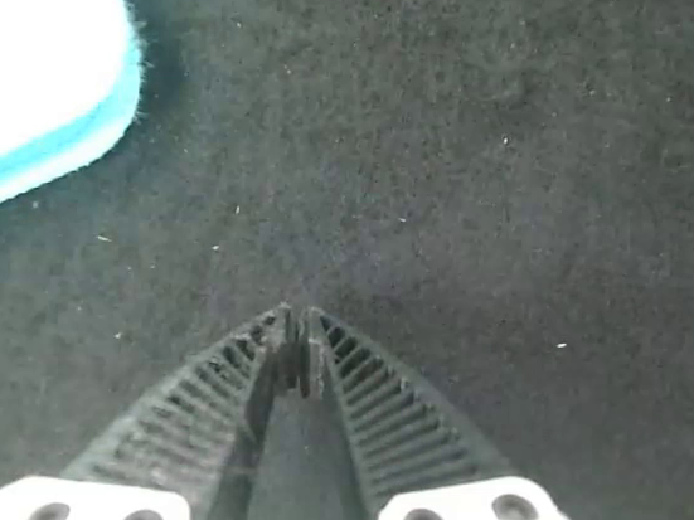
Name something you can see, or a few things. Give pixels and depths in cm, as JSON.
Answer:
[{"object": "pouch", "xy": [25, 67], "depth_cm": 14.5}]

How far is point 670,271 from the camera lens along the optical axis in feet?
0.47

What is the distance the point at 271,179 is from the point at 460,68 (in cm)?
5.6

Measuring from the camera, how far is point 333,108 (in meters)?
0.15

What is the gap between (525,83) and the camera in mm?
144

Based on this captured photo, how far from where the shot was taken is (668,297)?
0.14m

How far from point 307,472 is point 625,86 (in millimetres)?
124

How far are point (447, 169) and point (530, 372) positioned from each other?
2.13 inches

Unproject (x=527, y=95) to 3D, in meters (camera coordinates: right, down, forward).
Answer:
(0.045, -0.042, 0.144)

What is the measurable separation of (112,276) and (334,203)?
0.06 m

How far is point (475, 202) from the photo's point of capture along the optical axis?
144 mm

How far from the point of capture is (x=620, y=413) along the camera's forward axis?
5.61 inches

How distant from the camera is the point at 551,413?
5.62 inches

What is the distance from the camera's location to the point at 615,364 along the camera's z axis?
5.62 inches

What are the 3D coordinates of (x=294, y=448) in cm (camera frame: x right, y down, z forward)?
(-1.3, 4.7, 14.3)
